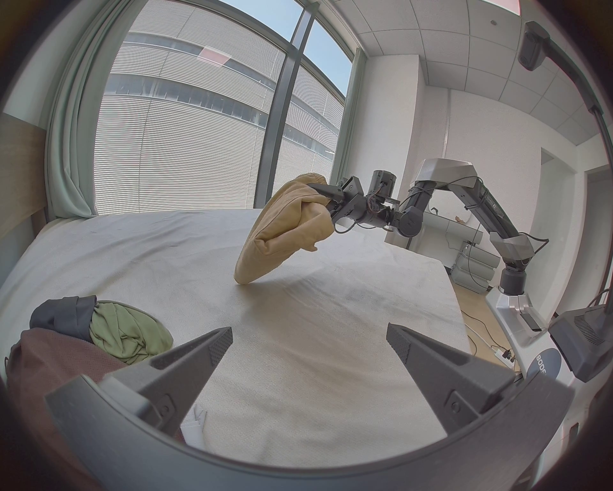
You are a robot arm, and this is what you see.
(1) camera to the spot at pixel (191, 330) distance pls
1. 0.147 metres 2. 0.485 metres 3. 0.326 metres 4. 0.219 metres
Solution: 4.
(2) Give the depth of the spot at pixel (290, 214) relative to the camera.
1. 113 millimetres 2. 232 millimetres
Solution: 2.
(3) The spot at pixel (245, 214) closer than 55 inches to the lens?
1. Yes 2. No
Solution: 1.
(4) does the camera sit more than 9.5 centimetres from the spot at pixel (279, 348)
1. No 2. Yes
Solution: 2.
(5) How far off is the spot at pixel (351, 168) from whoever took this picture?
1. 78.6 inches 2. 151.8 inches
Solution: 1.
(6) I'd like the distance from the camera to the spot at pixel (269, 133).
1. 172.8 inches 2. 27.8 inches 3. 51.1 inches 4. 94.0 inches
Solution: 3.
